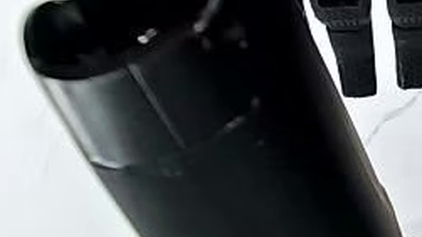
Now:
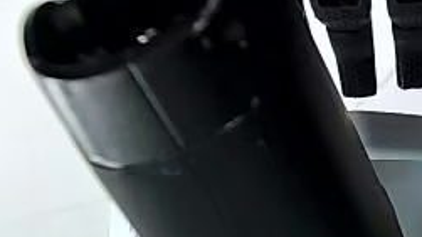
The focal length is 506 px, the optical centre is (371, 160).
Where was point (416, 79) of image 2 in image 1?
on the gripper
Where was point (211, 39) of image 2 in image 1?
on the gripper
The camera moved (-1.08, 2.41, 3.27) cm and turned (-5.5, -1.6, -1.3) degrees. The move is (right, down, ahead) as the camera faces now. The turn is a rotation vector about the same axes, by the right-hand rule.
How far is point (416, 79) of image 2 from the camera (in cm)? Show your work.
Match in image 1: it moves with the camera, so can't triangulate
Depth ≈ 18.5 cm
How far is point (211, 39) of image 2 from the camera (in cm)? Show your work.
Match in image 1: it moves with the camera, so can't triangulate
Depth ≈ 5.4 cm
